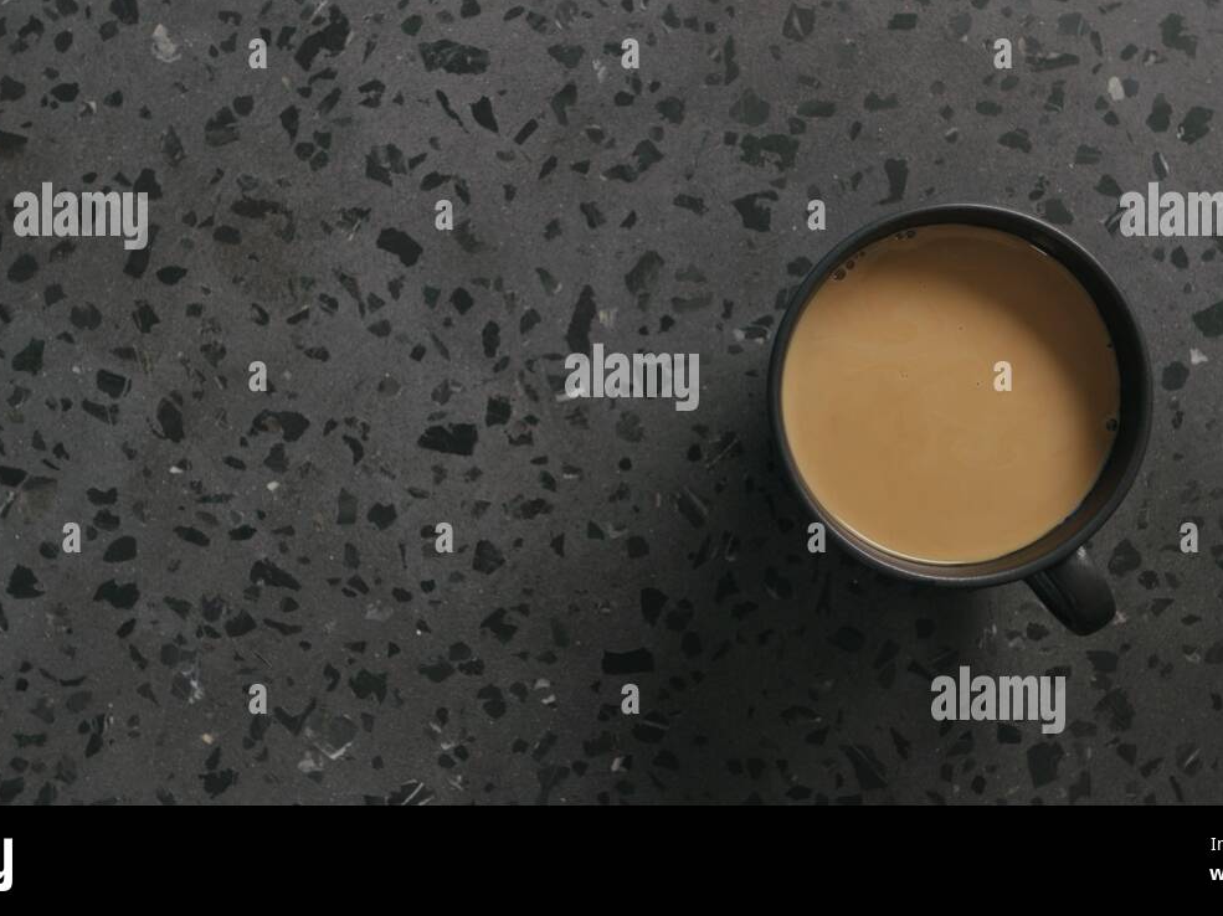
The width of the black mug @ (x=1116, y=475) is 9 centimetres.
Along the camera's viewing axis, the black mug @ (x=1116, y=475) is 41 centimetres out.
